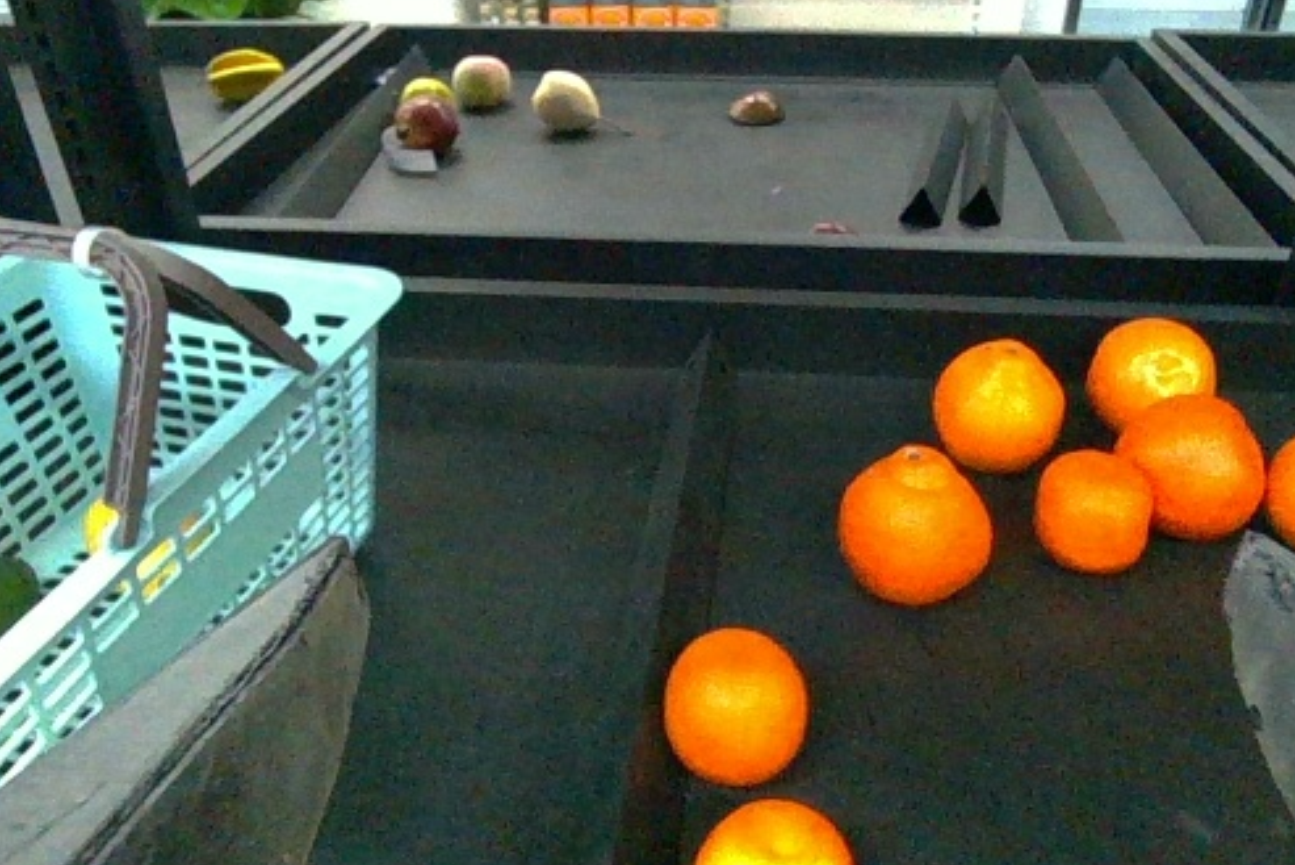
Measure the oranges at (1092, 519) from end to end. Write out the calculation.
Physical span ≈ 8.0 cm
Edge pixels: (1092, 450), (1092, 574)
Span in the image = 574 − 450 = 124 px
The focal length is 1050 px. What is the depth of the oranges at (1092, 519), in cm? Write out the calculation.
Distance = focal length × physical span / span in the image = 1050 × 8.0 / 124 = 67.7 cm
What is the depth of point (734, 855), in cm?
47.5
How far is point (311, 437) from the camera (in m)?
0.606
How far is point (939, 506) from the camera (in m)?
0.649
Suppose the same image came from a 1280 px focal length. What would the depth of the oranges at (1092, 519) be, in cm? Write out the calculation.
Distance = focal length × physical span / span in the image = 1280 × 8.0 / 124 = 82.6 cm
